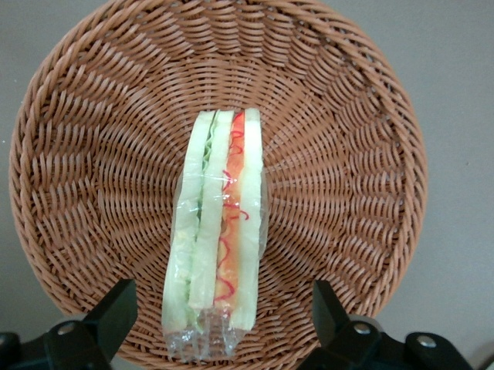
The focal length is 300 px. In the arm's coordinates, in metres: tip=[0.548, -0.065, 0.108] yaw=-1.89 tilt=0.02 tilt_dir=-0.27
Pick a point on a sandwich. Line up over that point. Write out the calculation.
Sandwich: pixel (219, 254)
Going straight down, the gripper lands at: (226, 284)
Offset right in the picture: about -0.003 m
Offset up in the picture: about 0.018 m
Picture right, in the arm's axes = (cos(yaw), sin(yaw)) = (cos(-1.89), sin(-1.89)) = (-0.314, -0.949)
Picture up, in the arm's axes = (-sin(yaw), cos(yaw)) = (0.949, -0.314)
Move = offset right * picture right + offset up * picture up = -0.003 * (-0.314, -0.949) + 0.018 * (0.949, -0.314) = (0.018, -0.003) m
Target = tip + move = (0.548, -0.065) + (0.018, -0.003) = (0.566, -0.068) m
Distance to move = sqrt(0.018^2 + (-0.003)^2) = 0.018 m
Lined up to begin with (within 0.02 m)? 0.018 < 0.02, so yes
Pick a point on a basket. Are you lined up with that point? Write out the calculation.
Basket: pixel (93, 154)
Going straight down, the gripper lands at: (226, 284)
Offset right in the picture: about -0.117 m
Offset up in the picture: about 0.070 m
Picture right, in the arm's axes = (cos(yaw), sin(yaw)) = (cos(-1.89), sin(-1.89)) = (-0.314, -0.949)
Picture up, in the arm's axes = (-sin(yaw), cos(yaw)) = (0.949, -0.314)
Move = offset right * picture right + offset up * picture up = -0.117 * (-0.314, -0.949) + 0.070 * (0.949, -0.314) = (0.103, 0.089) m
Target = tip + move = (0.548, -0.065) + (0.103, 0.089) = (0.651, 0.024) m
Distance to move = sqrt(0.103^2 + 0.089^2) = 0.136 m
Lined up (within 0.02 m)? 0.136 >= 0.02, so no
